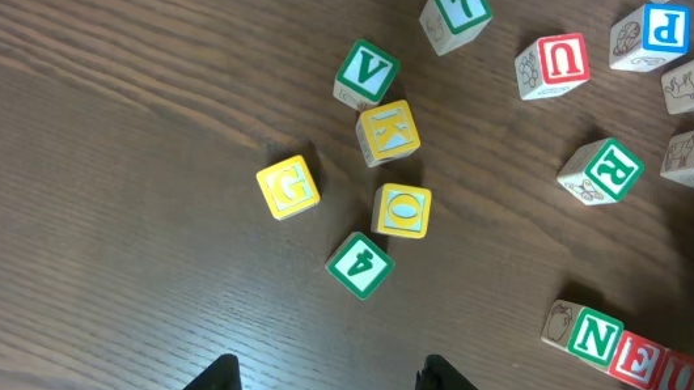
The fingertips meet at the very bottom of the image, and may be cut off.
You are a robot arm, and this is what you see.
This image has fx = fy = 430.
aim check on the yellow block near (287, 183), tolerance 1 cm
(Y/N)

N

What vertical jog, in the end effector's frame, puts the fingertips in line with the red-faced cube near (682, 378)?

Down by 12.5 cm

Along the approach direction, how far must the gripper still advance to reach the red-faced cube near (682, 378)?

Around 12.3 cm

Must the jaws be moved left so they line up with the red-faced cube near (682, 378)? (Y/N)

N

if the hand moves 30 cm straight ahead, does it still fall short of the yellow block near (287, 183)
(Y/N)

N

